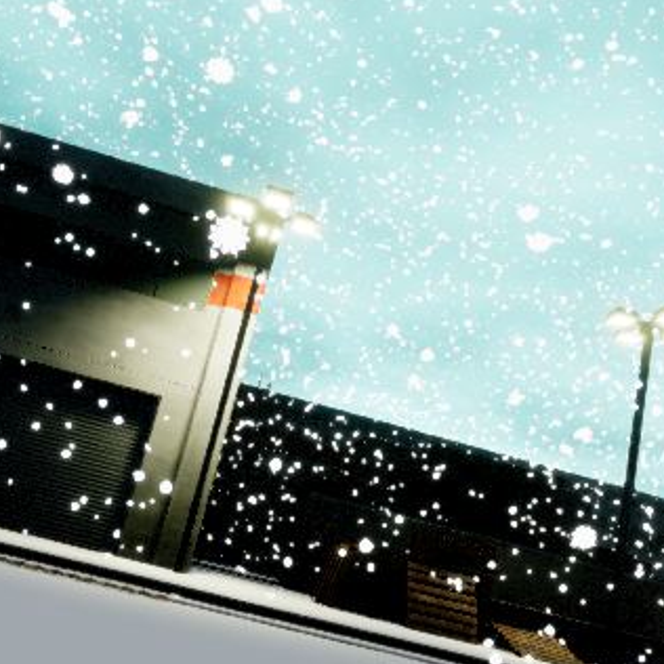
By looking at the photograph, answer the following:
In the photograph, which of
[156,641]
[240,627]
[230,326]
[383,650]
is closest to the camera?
[156,641]

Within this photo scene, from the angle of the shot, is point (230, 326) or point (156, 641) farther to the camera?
point (230, 326)

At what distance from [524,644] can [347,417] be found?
25538mm

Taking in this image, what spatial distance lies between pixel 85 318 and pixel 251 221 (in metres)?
5.58

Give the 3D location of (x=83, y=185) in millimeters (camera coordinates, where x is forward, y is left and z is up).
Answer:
(19857, 7315, 4164)

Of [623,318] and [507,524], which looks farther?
[507,524]

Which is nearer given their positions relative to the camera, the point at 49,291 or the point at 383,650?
the point at 383,650

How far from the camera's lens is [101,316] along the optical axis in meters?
18.8

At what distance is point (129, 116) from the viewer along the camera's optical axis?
830cm

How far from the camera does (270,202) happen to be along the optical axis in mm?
18077

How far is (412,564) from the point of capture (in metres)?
17.7

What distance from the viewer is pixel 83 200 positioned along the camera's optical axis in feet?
29.5

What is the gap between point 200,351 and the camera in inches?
750

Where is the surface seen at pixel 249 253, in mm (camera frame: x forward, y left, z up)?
(20051, 2492, 2213)

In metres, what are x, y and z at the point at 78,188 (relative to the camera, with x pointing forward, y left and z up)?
(19.81, 7.43, 4.10)

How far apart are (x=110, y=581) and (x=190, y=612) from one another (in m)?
1.94

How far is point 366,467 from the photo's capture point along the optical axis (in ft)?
108

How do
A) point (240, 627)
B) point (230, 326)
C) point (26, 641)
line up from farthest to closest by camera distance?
point (230, 326), point (240, 627), point (26, 641)

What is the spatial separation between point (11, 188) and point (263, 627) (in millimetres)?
15068

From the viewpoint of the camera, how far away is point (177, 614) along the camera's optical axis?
898 cm

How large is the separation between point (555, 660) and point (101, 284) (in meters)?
15.6

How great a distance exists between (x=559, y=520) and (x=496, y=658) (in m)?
27.7

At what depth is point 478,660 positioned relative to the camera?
1178cm
